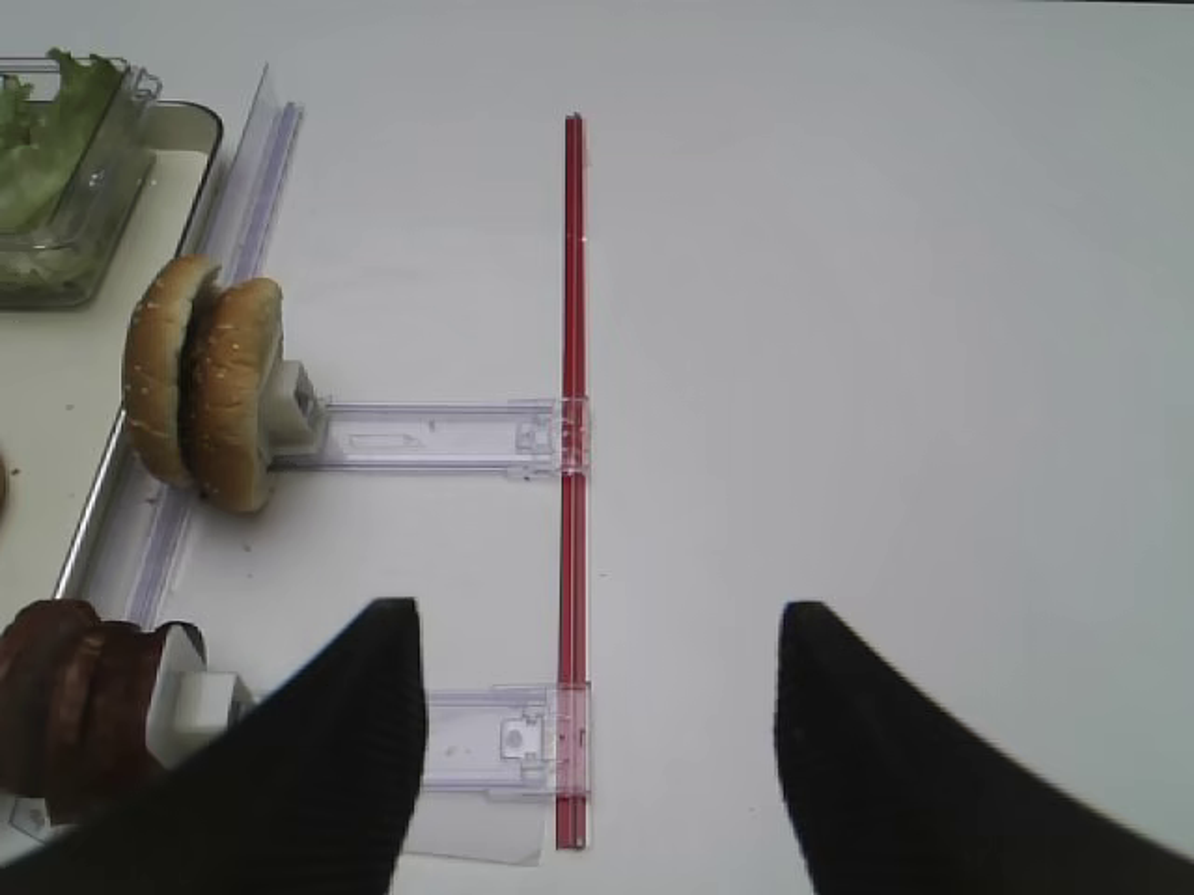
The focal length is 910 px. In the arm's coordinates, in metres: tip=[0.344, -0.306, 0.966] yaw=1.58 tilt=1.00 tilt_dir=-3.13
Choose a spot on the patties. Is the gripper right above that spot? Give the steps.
Patties: at (77, 716)
Going straight down, the gripper lands at: (592, 886)
Error right in the image ≈ -0.154 m
Error up in the image ≈ 0.035 m
Image right, in the arm's axes = (cos(yaw), sin(yaw)) = (cos(1.58), sin(1.58)) = (-0.009, 1.000)
Image up, in the arm's axes = (-sin(yaw), cos(yaw)) = (-1.000, -0.009)
Move = error right · image right + error up · image up = -0.154 · (-0.009, 1.000) + 0.035 · (-1.000, -0.009) = (-0.034, -0.154) m
New position = tip + move = (0.344, -0.306) + (-0.034, -0.154) = (0.310, -0.460) m
Length of the move = √((-0.034)² + (-0.154)²) = 0.158 m
Lined up (within 0.02 m)? 0.158 ≥ 0.02, so no
